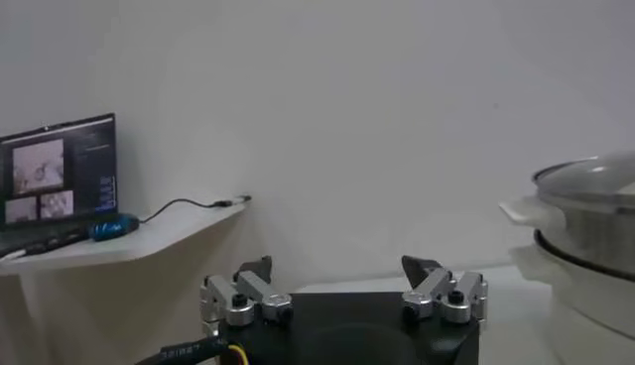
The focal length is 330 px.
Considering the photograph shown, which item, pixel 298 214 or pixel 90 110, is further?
pixel 90 110

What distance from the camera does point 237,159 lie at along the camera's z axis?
0.736 metres

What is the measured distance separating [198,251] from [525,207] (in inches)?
26.95

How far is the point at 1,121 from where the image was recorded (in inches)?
32.86

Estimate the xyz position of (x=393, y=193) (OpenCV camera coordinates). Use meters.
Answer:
(0.154, 0.018, 0.689)

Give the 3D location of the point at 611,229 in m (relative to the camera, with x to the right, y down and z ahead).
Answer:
(0.242, 0.037, 0.268)

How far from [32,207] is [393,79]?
892 millimetres

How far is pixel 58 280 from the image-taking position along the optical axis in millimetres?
867

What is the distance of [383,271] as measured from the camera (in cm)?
71.4

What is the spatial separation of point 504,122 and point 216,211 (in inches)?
23.14

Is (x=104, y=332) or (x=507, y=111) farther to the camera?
(x=104, y=332)

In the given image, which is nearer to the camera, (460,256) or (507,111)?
(507,111)

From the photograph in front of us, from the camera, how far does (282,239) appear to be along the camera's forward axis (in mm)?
742

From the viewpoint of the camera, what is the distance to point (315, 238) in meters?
0.729

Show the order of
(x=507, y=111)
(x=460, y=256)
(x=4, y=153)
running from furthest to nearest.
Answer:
(x=4, y=153)
(x=460, y=256)
(x=507, y=111)

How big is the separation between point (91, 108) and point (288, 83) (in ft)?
1.630

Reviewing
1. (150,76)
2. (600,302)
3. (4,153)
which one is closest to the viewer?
(600,302)

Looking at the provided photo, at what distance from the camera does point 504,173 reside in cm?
64.7

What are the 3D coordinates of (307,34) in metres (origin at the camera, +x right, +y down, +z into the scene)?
(-0.028, -0.315, 0.678)

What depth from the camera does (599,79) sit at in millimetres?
597

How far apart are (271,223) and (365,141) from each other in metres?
0.279

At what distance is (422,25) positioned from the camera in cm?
64.0

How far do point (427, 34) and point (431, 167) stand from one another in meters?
0.263
